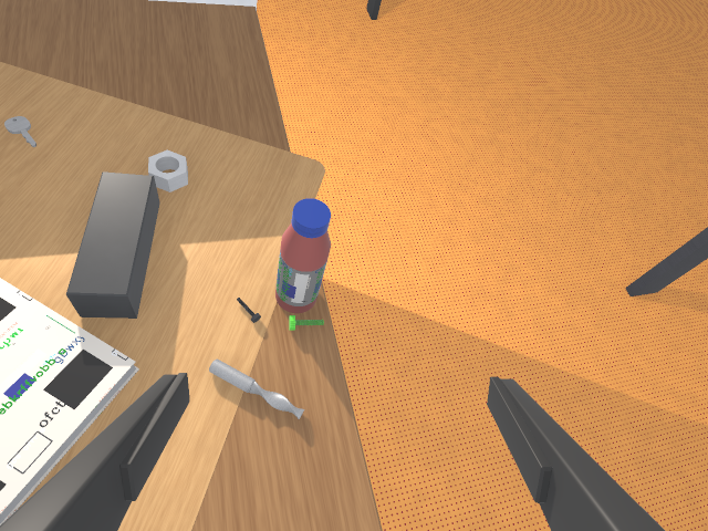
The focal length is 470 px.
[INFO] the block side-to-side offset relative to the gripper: Left: 20.3 centimeters.
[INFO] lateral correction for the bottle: Left: 3.3 centimeters.
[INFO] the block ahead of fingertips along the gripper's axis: 30.1 centimeters.
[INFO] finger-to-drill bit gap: 31.1 centimeters.
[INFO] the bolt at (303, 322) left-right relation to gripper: Left.
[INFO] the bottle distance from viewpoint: 38.5 centimeters.
